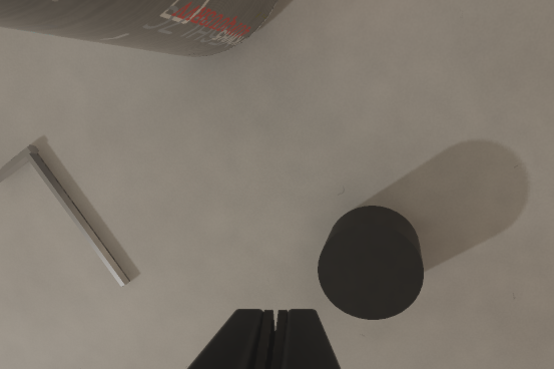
* **shift to point the fingers at the point at 440,77:** 5.1cm to the right, 4.1cm up
* **sideways move to the cylinder at 372,264:** 2.8cm to the right
* **lateral correction for the hex key:** left
* **finger-to-point at 133,337 gap:** 13.6cm
* **the cylinder at 372,264 range from camera:** 13.6cm
* **camera-to-hex key distance:** 17.3cm
* **sensor-to-point at 440,77 distance:** 13.5cm
